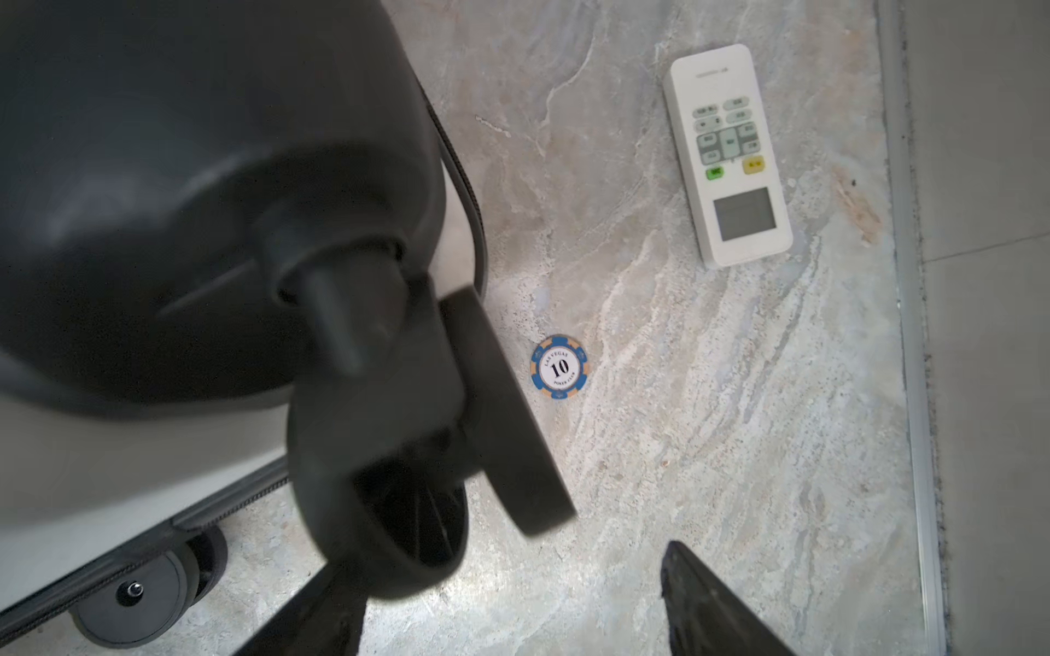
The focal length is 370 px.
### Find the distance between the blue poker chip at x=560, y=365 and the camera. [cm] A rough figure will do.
26 centimeters

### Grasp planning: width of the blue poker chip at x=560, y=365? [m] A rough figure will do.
0.04 meters

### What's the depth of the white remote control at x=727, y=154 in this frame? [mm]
243 millimeters

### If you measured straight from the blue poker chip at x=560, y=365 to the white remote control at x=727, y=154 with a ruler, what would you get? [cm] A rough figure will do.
17 centimeters

